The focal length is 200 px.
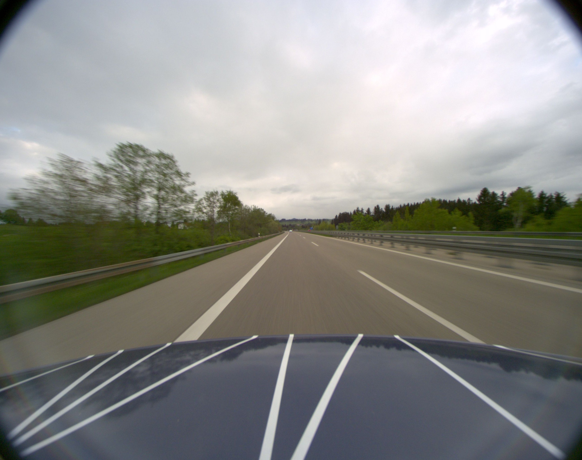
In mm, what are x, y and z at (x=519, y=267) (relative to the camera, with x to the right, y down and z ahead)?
(8612, 1336, 7731)

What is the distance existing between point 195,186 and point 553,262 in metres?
23.9

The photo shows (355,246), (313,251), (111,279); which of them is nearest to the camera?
(111,279)

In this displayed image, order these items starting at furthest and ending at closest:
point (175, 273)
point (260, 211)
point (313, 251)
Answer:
point (260, 211)
point (313, 251)
point (175, 273)

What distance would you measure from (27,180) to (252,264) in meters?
16.8

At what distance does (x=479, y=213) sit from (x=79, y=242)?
108m

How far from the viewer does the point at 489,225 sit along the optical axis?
77146mm

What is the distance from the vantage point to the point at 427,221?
41.0 metres

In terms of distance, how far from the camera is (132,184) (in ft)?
53.3

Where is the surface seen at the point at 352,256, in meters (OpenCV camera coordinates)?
(3.49, 1.37, 11.78)

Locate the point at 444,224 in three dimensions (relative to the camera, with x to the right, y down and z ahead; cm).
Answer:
(3130, -153, 4190)

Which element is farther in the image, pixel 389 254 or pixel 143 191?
pixel 143 191

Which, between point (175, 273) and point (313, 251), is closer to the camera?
point (175, 273)

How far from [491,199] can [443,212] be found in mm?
60144

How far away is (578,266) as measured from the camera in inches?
199

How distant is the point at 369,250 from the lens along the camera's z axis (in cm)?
1411

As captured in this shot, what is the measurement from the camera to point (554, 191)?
71.4 metres

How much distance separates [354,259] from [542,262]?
6.15 metres

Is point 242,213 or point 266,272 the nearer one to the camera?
point 266,272

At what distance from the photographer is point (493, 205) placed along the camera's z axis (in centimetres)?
7472

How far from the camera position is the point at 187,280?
7334mm

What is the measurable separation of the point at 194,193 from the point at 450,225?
42866mm

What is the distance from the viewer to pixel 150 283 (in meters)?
6.65
